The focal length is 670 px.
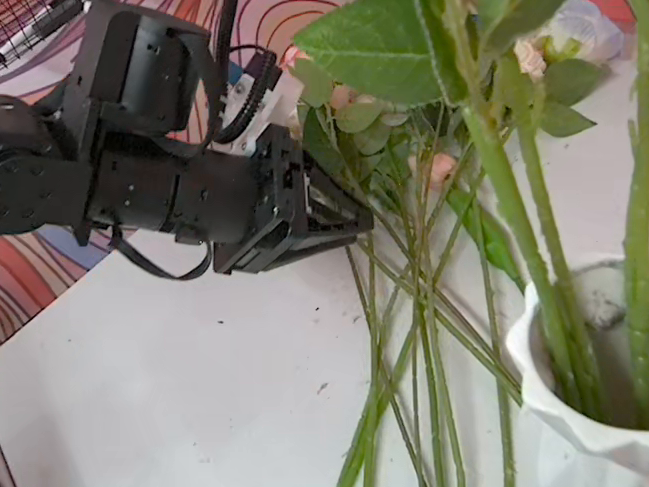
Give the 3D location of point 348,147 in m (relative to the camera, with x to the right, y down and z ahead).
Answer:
(0.019, -0.089, 0.655)

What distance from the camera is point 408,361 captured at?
1.741 feet

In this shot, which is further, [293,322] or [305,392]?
[293,322]

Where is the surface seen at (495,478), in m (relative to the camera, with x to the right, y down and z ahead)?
(0.105, 0.138, 0.455)

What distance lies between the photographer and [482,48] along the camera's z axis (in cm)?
17.1

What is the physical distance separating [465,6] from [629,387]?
0.488 feet

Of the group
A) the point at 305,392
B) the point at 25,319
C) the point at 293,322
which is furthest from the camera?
the point at 25,319

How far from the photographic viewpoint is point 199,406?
564 millimetres

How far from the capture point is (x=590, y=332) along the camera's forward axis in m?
0.252

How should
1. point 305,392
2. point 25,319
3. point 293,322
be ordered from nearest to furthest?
1. point 305,392
2. point 293,322
3. point 25,319

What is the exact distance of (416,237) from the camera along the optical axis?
596 mm

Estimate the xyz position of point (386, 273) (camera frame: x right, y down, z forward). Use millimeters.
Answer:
(48, 22, 579)

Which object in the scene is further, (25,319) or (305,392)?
(25,319)

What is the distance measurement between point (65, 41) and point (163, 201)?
37.5 cm

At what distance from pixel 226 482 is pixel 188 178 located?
8.87 inches

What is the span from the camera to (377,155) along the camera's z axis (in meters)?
0.658

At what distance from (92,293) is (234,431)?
0.853 ft

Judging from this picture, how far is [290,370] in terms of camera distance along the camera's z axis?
55.9 centimetres

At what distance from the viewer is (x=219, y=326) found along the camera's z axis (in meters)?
0.618

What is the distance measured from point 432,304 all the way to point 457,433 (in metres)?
0.100

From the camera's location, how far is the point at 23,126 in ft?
1.143

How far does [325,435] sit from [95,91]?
0.947 feet
